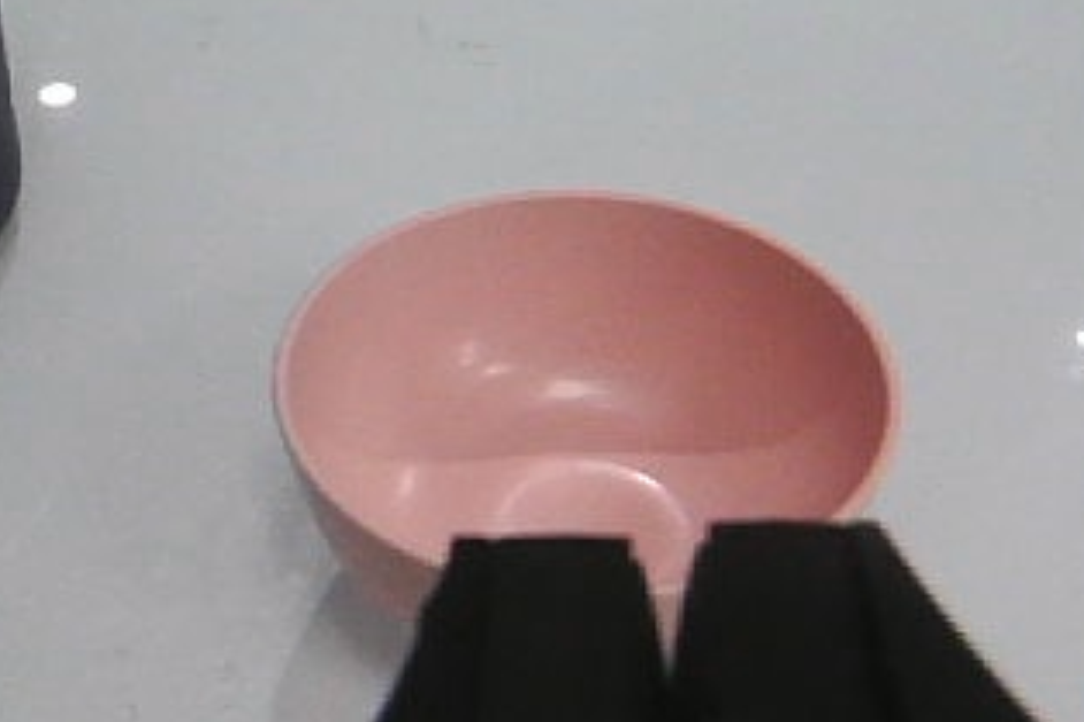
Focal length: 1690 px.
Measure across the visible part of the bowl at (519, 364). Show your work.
Real span ≈ 13.0 cm
Opposite edges: (273, 397), (895, 413)
Span in the image = sqrt((895 - 273)^2 + (413 - 397)^2) = 622 px
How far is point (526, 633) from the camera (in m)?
0.095
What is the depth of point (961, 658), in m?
0.092
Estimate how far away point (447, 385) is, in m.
0.407
